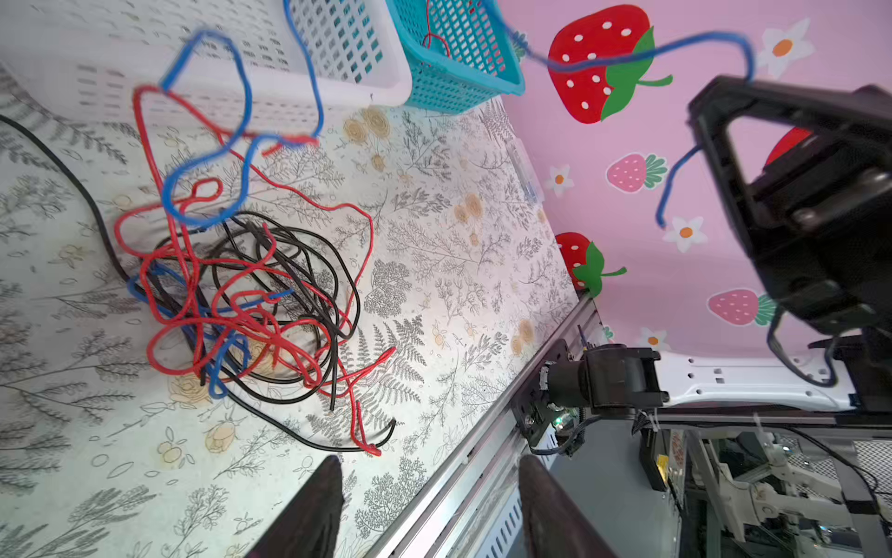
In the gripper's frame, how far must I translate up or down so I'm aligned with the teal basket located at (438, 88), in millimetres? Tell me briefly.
You'd move 127 millimetres up.

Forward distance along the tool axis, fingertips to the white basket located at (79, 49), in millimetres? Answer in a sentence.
The axial distance from the jaws to the white basket located at (79, 49) is 100 millimetres.

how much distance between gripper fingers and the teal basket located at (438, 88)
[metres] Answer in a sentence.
From the end effector fingertips to the teal basket located at (438, 88) it is 0.415 metres.

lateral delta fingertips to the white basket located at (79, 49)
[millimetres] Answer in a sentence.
The horizontal offset in the image from the tool tip to the white basket located at (79, 49) is 145 millimetres to the left.

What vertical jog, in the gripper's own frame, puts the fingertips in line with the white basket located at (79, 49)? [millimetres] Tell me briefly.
It's 115 millimetres up.

